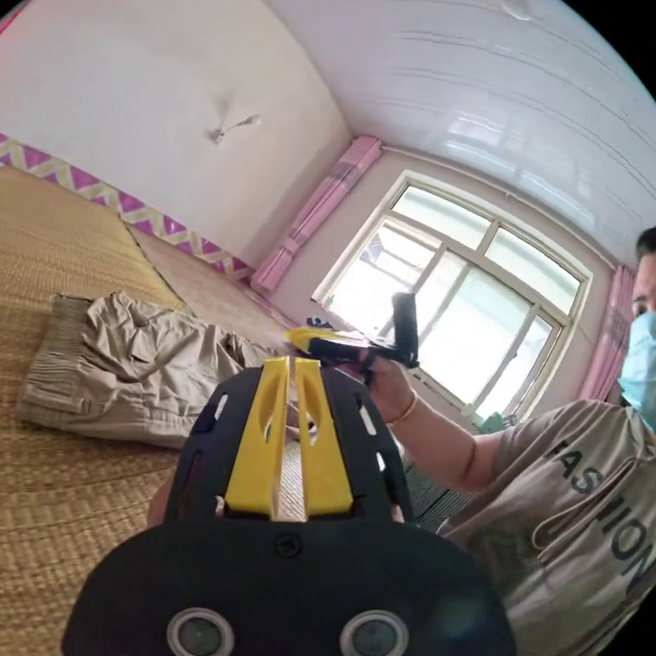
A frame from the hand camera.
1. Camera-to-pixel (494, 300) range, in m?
That's 2.26 m.
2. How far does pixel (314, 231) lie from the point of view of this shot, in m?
About 2.89 m from the camera.
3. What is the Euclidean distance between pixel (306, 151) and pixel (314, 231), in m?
0.98 m or so.
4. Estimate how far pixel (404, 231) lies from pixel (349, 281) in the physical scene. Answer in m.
0.88 m
